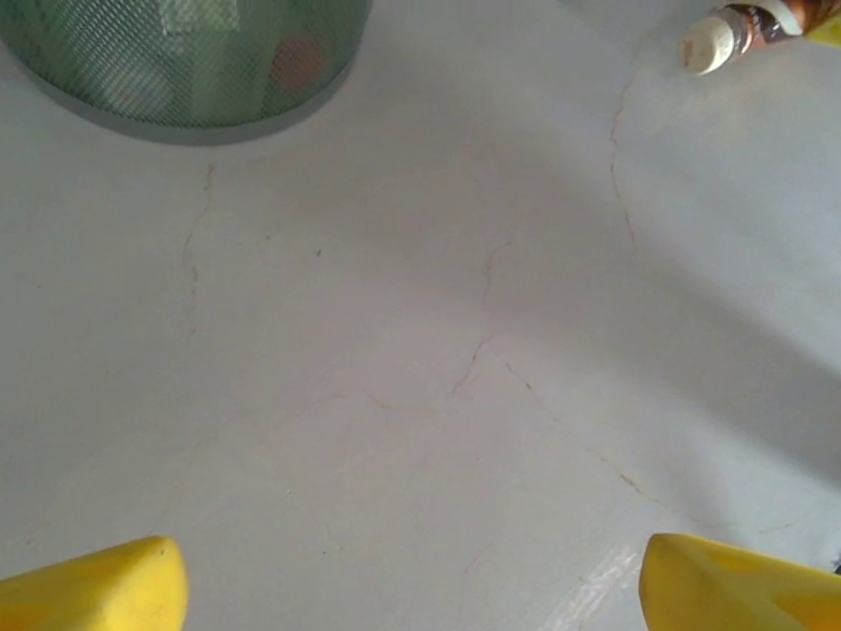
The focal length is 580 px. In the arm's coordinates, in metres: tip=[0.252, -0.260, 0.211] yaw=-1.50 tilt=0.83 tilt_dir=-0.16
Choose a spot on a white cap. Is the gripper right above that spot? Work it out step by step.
White cap: pixel (706, 43)
Where the gripper would land: (317, 564)
Gap right in the image: about 0.246 m
Gap up in the image: about 0.328 m
Image right, in the arm's axes = (cos(yaw), sin(yaw)) = (cos(-1.50), sin(-1.50)) = (0.071, -0.997)
Image up, in the arm's axes = (-sin(yaw), cos(yaw)) = (0.997, 0.071)
Move = gap right * image right + gap up * image up = 0.246 * (0.071, -0.997) + 0.328 * (0.997, 0.071) = (0.344, -0.222) m
Target = tip + move = (0.252, -0.260) + (0.344, -0.222) = (0.596, -0.482) m
Distance to move = sqrt(0.344^2 + (-0.222)^2) = 0.409 m
Lined up (within 0.02 m)? 0.409 >= 0.02, so no
